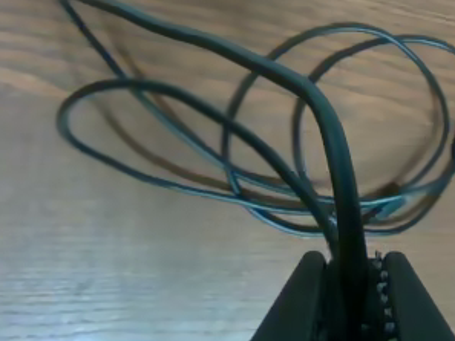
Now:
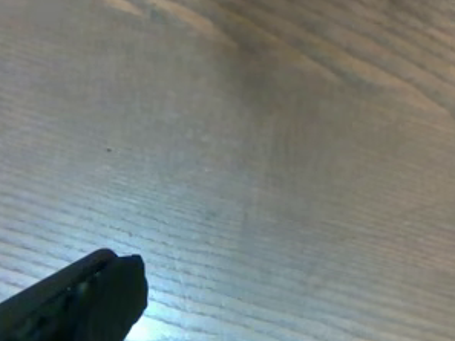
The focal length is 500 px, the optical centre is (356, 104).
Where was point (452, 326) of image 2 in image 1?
hidden
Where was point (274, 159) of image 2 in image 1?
[143, 209]
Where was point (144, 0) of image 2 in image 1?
out of view
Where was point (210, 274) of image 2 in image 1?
out of view
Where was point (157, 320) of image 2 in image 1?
out of view
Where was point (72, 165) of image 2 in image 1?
out of view
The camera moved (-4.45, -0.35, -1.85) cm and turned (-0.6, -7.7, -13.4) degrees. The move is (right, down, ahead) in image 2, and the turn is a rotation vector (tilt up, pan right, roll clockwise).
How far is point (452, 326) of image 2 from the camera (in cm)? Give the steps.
In image 1: hidden, so can't triangulate
Depth by eye: about 36.0 cm
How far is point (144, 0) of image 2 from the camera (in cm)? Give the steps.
In image 1: out of view, so can't triangulate
Depth by eye: about 32.1 cm
